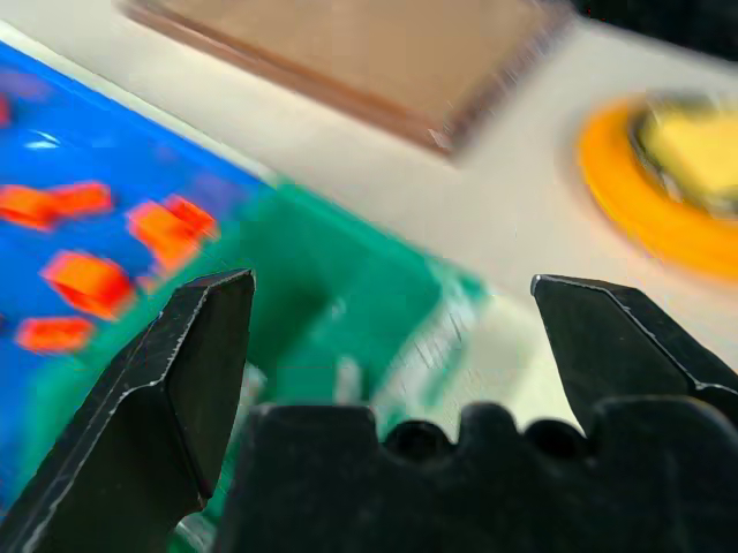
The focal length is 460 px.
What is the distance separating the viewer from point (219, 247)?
208 millimetres

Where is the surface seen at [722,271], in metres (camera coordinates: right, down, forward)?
(0.210, -0.002, 0.263)

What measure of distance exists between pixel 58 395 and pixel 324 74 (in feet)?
1.048

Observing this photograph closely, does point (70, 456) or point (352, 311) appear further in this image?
point (352, 311)

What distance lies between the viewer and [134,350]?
6.4 cm

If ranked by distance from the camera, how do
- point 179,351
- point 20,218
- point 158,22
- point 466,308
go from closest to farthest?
point 179,351 < point 466,308 < point 20,218 < point 158,22

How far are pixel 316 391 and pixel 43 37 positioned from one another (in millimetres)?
443

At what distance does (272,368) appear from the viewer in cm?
23.4

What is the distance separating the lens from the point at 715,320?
0.259 metres

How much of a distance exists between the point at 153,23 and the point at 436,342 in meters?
0.440

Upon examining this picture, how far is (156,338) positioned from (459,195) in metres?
0.280

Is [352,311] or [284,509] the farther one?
[352,311]

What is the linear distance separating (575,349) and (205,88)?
15.21 inches

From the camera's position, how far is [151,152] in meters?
0.328

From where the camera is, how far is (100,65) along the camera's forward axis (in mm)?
398

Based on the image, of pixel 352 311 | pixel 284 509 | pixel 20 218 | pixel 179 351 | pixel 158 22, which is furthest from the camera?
pixel 158 22

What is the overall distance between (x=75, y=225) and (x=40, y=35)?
27.1cm

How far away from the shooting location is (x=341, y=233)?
0.213m

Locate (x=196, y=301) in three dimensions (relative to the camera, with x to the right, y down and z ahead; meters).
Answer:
(-0.027, 0.004, 0.073)

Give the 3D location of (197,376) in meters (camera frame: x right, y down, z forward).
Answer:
(-0.025, 0.015, 0.068)

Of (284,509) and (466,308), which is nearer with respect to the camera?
(284,509)

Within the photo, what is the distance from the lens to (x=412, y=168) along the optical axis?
1.097 ft

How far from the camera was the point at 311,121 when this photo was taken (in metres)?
0.362
